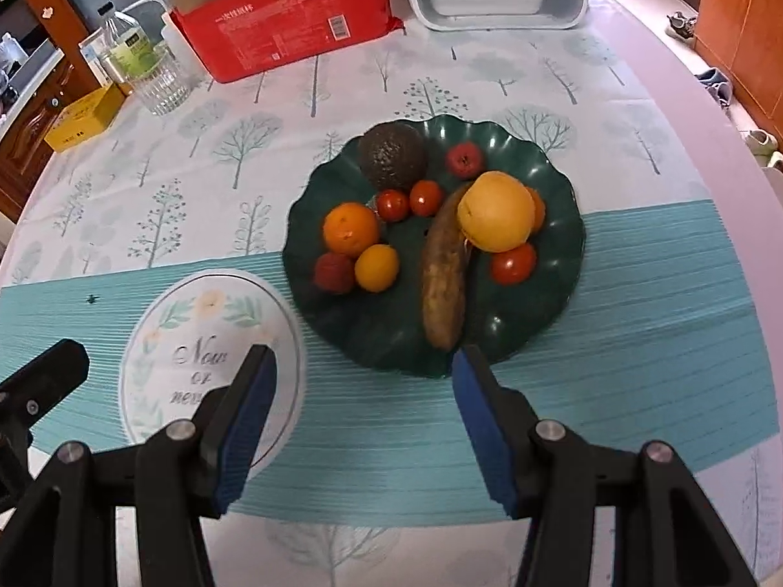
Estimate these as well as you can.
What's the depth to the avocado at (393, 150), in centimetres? 31.3 cm
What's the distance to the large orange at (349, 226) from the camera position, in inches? 11.9 in
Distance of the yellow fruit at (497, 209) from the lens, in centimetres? 24.0 cm
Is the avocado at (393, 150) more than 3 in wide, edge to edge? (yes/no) no
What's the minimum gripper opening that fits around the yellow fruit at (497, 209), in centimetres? 5.0 cm
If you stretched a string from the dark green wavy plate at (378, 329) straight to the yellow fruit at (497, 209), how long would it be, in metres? 0.119 m
